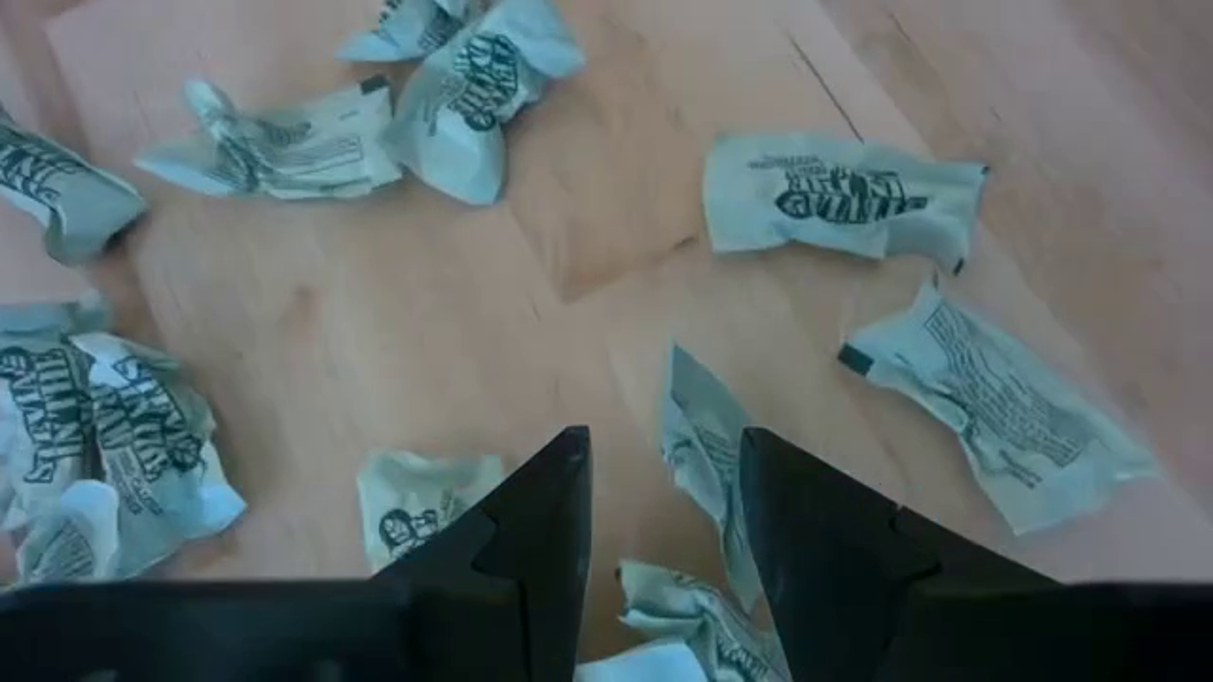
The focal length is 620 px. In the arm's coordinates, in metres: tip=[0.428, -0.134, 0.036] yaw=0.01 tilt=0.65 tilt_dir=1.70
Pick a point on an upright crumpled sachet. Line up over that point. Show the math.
Upright crumpled sachet: pixel (700, 446)
Going straight down, the gripper lands at: (669, 461)
Offset right in the picture ≈ 0.006 m
Offset up in the picture ≈ 0.003 m
Picture right, in the arm's axes = (cos(yaw), sin(yaw)) = (cos(0.01), sin(0.01)) = (1.000, 0.010)
Picture up, in the arm's axes = (-sin(yaw), cos(yaw)) = (-0.010, 1.000)
Move = offset right × picture right + offset up × picture up = 0.006 × (1.000, 0.010) + 0.003 × (-0.010, 1.000) = (0.006, 0.003) m
Target = tip + move = (0.428, -0.134) + (0.006, 0.003) = (0.434, -0.131) m
Length of the move = √(0.006² + 0.003²) = 0.007 m
Lined up before moving (within 0.02 m)? 0.007 < 0.02, so yes
